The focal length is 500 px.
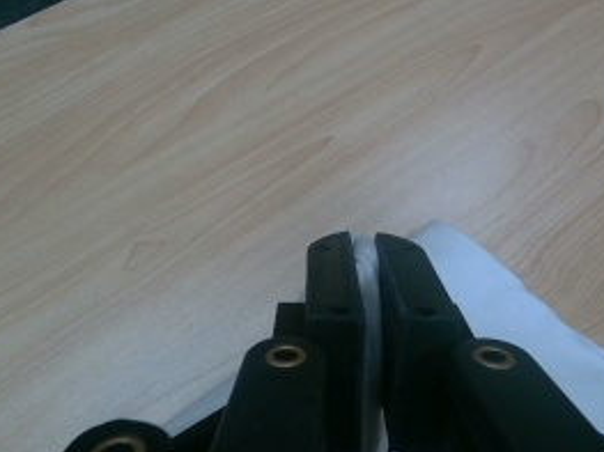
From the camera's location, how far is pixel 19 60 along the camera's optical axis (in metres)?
0.292

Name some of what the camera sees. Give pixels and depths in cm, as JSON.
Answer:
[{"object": "white cloth", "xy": [561, 347], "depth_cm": 17.6}]

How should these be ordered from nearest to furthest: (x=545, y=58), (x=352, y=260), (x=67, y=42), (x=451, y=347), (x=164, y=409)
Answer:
(x=451, y=347) → (x=352, y=260) → (x=164, y=409) → (x=545, y=58) → (x=67, y=42)

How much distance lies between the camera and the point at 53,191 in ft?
0.800

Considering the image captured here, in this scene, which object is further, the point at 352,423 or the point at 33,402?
the point at 33,402

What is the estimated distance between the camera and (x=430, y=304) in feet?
0.258

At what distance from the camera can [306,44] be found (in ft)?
0.907

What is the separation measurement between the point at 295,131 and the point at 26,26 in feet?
0.622

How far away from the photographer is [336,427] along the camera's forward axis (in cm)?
7.4

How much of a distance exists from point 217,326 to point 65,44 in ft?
0.662

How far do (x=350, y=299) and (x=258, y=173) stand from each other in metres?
0.162

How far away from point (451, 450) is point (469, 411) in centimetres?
1.3

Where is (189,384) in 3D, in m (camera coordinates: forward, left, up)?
(0.193, 0.043, -0.062)

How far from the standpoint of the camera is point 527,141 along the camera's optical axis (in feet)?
0.762

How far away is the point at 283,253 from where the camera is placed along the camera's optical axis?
0.216 m

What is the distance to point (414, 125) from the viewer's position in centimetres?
24.3

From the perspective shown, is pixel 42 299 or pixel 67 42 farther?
pixel 67 42

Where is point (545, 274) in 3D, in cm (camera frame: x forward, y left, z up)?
(20.1, -10.0, -2.0)
